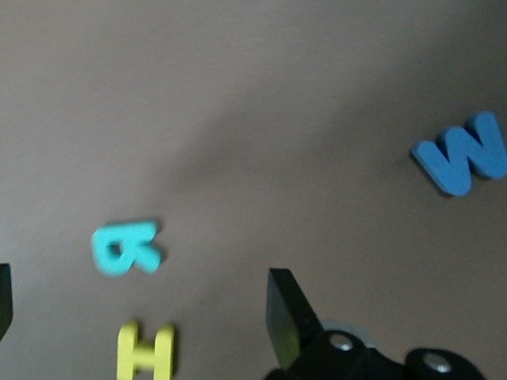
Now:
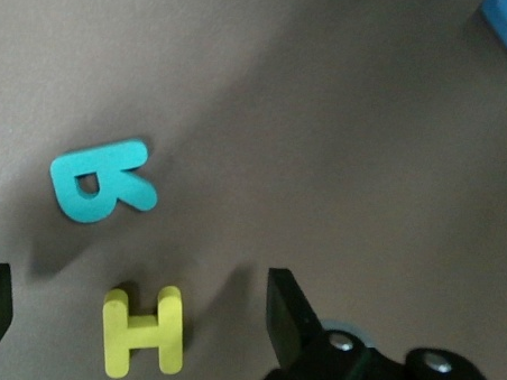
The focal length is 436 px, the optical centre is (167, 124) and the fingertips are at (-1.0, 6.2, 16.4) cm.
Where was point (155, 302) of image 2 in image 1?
[155, 337]
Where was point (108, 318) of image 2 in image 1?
[121, 344]
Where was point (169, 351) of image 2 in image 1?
[161, 374]
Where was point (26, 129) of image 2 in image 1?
[81, 208]
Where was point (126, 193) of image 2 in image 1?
[139, 257]
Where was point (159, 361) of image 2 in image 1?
out of view
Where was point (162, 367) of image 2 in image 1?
out of view
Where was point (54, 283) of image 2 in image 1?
[84, 318]
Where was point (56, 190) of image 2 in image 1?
[93, 251]
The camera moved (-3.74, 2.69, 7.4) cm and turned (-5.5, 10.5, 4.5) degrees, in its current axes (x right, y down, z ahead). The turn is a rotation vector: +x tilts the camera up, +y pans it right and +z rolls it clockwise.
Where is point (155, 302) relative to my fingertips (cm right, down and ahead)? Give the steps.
Match in image 1: (155, 337)
Lens distortion: small
Without the rotation = (155, 337) rotated by (5.5, -10.5, -4.5) degrees = (91, 294)
Parallax in x = 91 - 155 = -64 px
Pixels from centre = 91 - 167 = -76 px
Depth = (focal length · move right - pixels from centre · move ahead) / parallax = (436 · (-3.74) - (-76) · 7.4) / (-64) = (-1630.64 - (-562.4)) / (-64) = -1068.24 / (-64) = 16.7 cm
Right of the camera = (x - centre x) · depth / focal length = (155 - 167) · 16.7 / 436 = -0.5 cm
Down from the camera = (y - centre y) · depth / focal length = (302 - 124) · 16.7 / 436 = 6.8 cm
Offset = (right, down, depth) - fingertips = (-0.5, 6.8, 16.7) - (-1.0, 6.2, 16.4) = (0.5, 0.6, 0.3) cm
Would closing now pinch that exact spot? yes
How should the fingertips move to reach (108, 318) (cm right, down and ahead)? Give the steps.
Match in image 1: (121, 344)
Lens distortion: small
Without the rotation = (121, 344) rotated by (5.5, -10.5, -4.5) degrees = (58, 306)
Parallax in x = 58 - 108 = -50 px
Pixels from centre = 58 - 167 = -109 px
Depth = (focal length · move right - pixels from centre · move ahead) / parallax = (436 · (-3.74) - (-109) · 7.4) / (-50) = (-1630.64 - (-806.6)) / (-50) = -824.04 / (-50) = 16.5 cm
Right of the camera = (x - centre x) · depth / focal length = (108 - 167) · 16.5 / 436 = -2.2 cm
Down from the camera = (y - centre y) · depth / focal length = (318 - 124) · 16.5 / 436 = 7.3 cm
Offset = (right, down, depth) - fingertips = (-2.2, 7.3, 16.5) - (-1.0, 6.2, 16.4) = (-1.2, 1.1, 0.1) cm
Would closing now pinch that exact spot? maybe
